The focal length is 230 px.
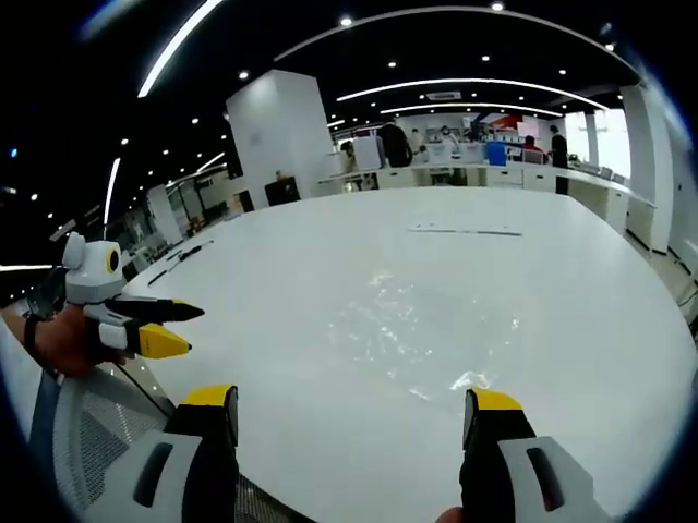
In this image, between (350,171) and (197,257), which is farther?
(350,171)

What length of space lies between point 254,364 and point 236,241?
740 millimetres

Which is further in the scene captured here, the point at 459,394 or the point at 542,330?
the point at 542,330

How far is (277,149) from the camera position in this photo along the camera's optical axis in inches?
88.48

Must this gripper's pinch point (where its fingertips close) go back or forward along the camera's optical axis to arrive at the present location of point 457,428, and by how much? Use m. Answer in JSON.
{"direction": "forward", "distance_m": 0.023}

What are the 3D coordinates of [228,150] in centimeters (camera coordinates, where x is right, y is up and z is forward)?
(-172.2, 178.0, 257.0)

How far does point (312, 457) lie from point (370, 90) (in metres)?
5.087

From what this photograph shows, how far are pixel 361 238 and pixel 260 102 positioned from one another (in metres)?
2.648

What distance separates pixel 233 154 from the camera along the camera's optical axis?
8.370 feet

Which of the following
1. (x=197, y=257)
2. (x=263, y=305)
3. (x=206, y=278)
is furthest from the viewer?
(x=197, y=257)

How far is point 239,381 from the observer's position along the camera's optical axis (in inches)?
9.57

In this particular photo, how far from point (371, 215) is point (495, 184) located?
181.3cm

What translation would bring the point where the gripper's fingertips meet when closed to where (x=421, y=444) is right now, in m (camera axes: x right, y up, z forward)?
(0.049, -0.085, 0.021)

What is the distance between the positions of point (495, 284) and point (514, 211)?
43.4 cm

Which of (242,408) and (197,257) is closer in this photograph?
(242,408)

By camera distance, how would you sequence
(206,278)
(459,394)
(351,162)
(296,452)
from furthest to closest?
(351,162) → (206,278) → (459,394) → (296,452)

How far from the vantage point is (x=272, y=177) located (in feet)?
8.072

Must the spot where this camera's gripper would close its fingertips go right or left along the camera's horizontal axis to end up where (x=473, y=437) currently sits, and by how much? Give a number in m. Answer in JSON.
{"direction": "right", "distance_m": 0.036}

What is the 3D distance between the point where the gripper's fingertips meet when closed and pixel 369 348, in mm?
137

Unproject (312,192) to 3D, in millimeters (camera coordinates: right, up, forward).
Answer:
(-436, 976, 2518)

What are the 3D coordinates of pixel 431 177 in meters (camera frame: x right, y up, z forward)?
(1.473, 1.805, 3.714)

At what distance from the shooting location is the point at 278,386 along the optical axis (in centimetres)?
23.3

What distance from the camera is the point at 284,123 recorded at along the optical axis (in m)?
2.054

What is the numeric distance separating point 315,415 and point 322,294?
219 millimetres

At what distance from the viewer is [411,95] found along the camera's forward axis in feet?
12.653

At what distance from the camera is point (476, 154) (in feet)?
6.175

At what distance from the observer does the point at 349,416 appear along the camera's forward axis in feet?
0.616
